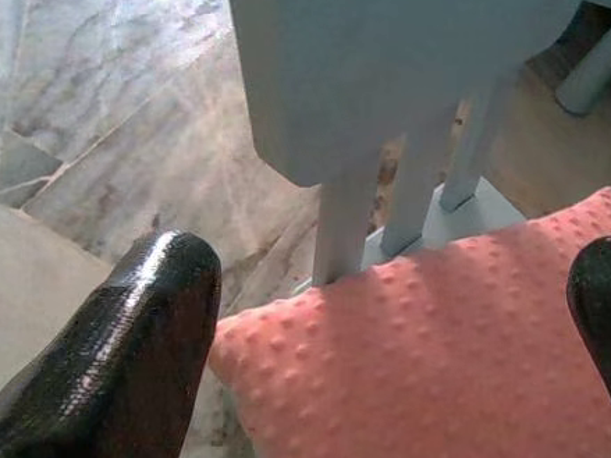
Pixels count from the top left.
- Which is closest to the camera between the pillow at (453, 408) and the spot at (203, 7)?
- The pillow at (453, 408) is nearer the lens.
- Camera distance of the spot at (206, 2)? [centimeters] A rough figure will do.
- I'd estimate 108 centimeters.
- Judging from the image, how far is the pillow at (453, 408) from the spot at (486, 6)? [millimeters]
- 266 millimeters
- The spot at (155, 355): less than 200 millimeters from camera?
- Yes
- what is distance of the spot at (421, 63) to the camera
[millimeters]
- I'd say 334 millimeters.
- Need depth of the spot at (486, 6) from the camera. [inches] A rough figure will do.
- Its depth is about 14 inches.
